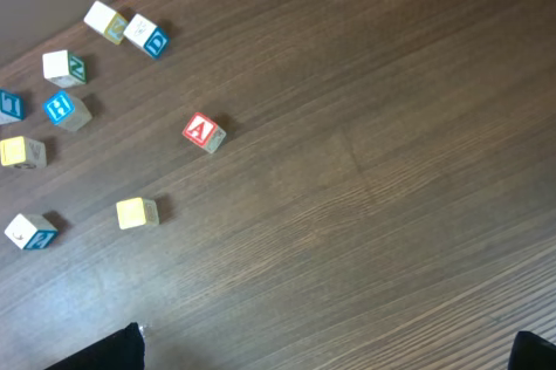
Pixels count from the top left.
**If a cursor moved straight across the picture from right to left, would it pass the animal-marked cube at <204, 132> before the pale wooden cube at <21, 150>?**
Yes.

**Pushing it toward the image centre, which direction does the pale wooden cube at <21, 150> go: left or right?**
Right.

